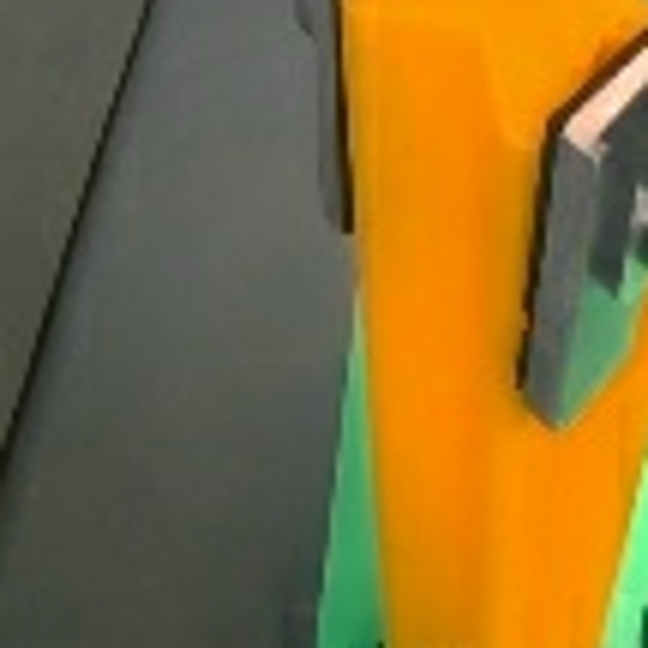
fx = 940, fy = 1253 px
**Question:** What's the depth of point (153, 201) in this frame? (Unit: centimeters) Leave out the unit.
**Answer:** 41.4

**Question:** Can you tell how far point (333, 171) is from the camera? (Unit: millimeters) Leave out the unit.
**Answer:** 147

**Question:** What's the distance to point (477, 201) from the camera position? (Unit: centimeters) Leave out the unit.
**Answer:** 13.0

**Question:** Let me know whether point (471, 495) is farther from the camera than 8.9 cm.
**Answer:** Yes.

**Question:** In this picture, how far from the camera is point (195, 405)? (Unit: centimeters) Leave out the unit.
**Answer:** 35.6

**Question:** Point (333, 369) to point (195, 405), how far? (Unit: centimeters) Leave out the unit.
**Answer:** 5.2

